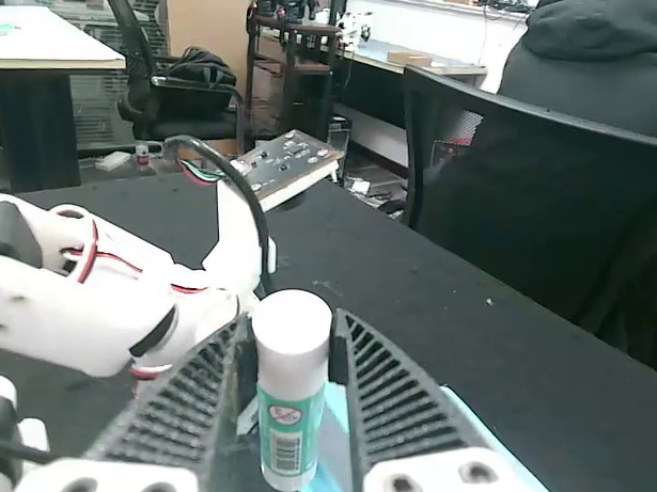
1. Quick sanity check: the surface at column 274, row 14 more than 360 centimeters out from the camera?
No.
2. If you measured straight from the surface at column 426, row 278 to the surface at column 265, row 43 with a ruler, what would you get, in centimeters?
207.3 centimeters.
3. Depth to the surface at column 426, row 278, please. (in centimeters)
52.5 centimeters.
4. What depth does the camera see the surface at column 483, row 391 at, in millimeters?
398 millimeters.
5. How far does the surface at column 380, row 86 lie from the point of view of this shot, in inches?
92.2 inches.
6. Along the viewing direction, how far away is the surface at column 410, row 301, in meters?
0.486 meters.
